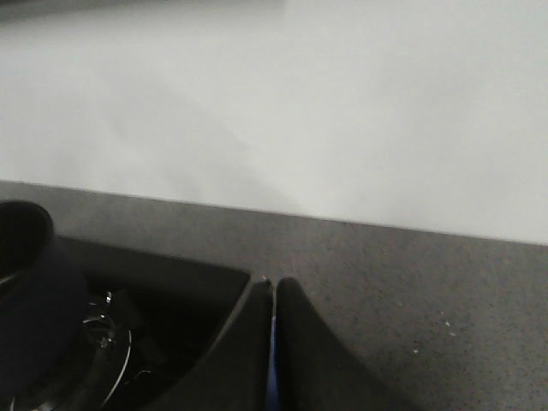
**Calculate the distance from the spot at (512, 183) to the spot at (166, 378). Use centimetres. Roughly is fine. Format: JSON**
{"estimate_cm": 36}

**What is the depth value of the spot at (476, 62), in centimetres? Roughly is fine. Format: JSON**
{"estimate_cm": 35}

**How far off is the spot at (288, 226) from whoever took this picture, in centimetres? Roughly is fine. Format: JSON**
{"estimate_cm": 52}

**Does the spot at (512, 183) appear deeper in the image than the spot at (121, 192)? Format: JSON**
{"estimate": false}

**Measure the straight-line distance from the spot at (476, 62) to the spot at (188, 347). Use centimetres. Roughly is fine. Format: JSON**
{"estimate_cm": 36}

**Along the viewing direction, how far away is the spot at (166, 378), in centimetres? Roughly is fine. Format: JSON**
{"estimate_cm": 38}

